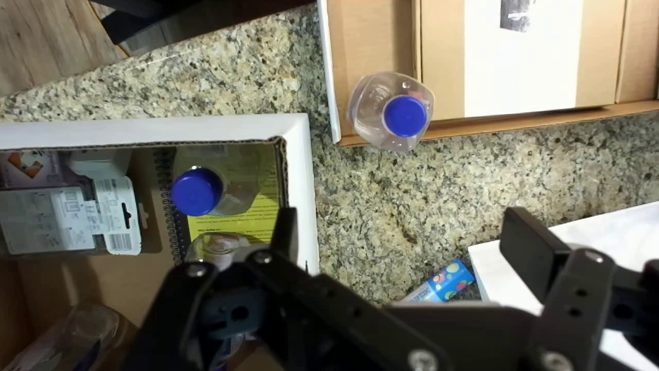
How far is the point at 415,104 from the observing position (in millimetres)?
277

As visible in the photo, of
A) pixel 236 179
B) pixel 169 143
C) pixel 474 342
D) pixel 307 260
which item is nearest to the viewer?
pixel 474 342

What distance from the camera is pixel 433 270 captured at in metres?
0.52

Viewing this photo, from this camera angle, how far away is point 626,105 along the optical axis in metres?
0.45

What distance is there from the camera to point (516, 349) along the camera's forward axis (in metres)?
0.08

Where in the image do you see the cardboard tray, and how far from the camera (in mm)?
(350, 62), 439 mm

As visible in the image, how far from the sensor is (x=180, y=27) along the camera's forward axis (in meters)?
1.23

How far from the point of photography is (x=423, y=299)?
0.49m

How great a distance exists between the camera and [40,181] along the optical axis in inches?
15.67

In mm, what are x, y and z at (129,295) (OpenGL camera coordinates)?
(-269, -145, -503)

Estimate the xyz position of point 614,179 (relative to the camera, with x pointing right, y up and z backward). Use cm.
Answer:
(36.9, 0.9, -49.3)

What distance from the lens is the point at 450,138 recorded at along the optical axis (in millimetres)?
471

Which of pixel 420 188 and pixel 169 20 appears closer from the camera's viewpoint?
pixel 420 188

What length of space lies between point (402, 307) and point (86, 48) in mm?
1481

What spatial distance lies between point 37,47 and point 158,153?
3.795 ft

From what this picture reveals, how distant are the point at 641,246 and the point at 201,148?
43.0 centimetres

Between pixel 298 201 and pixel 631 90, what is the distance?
0.45 meters

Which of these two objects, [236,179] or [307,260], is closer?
[236,179]
